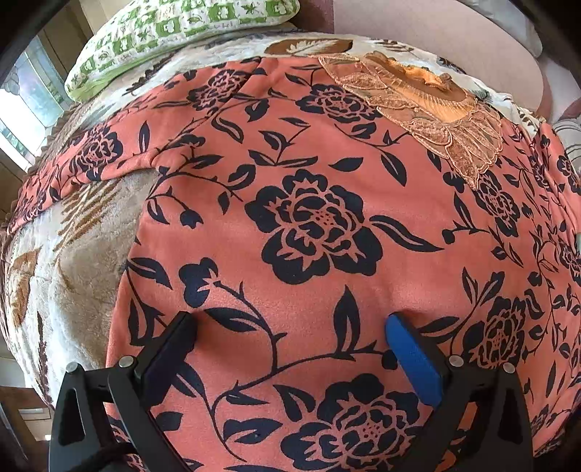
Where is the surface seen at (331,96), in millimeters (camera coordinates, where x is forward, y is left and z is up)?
(170, -39, 144)

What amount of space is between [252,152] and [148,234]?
8.7cm

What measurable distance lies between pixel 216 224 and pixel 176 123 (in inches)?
4.38

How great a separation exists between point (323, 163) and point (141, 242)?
0.127 metres

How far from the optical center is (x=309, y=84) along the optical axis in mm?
176

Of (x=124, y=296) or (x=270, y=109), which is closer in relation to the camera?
(x=124, y=296)

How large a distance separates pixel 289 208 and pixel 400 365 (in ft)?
0.337

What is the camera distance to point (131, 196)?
0.457 ft

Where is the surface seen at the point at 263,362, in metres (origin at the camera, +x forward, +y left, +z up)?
(0.092, 0.012, -0.051)

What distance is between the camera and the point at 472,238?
0.115 metres

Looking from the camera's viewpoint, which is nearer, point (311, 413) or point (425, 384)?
point (425, 384)

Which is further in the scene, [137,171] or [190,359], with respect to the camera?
[137,171]

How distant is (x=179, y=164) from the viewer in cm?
12.9

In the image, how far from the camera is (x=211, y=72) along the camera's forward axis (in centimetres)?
18.6

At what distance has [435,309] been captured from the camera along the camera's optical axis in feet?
0.317

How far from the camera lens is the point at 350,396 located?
0.086m

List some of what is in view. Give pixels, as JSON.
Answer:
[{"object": "pink headboard", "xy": [435, 32]}, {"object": "green checked pillow", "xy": [181, 32]}, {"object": "leaf-patterned blanket", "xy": [73, 261]}, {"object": "window", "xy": [25, 108]}]

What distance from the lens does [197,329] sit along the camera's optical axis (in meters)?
0.098
